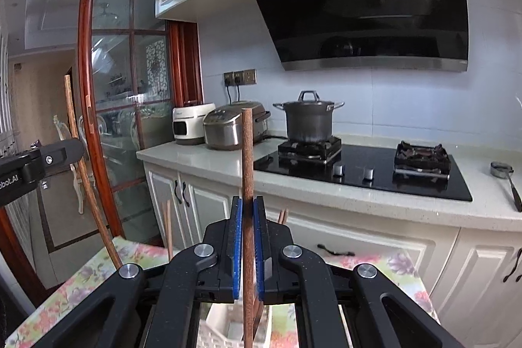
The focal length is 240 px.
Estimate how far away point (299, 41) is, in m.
1.008
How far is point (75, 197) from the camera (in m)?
2.577
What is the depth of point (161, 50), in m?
1.557
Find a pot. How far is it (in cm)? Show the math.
Pixel: (308, 118)
Endpoints: (286, 127), (344, 102)
Apparent span = sqrt((344 - 286)^2 + (127 - 102)^2) = 63 px
Actual span ≈ 25.1 cm
Depth = focal length * actual span / apparent span = 240 * 25.1 / 63 = 95.6 cm
